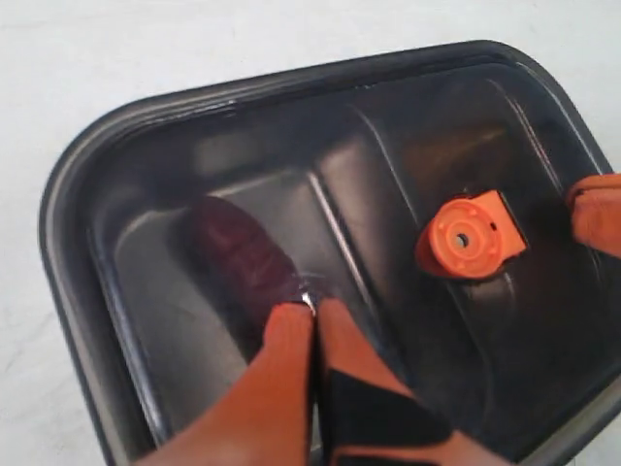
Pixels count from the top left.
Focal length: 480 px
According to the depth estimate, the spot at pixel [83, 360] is 4.8 inches from the camera.
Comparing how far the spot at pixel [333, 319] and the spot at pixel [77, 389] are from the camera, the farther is the spot at pixel [77, 389].
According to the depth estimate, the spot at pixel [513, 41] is 13.4 inches from the camera.
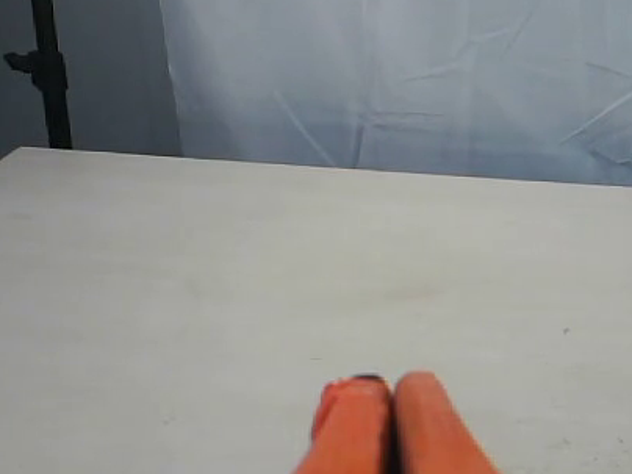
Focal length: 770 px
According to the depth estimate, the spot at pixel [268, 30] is 28.6 inches from the camera.
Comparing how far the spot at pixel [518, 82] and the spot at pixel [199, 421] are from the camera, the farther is the spot at pixel [518, 82].
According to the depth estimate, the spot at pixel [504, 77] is 27.7 inches from the camera.
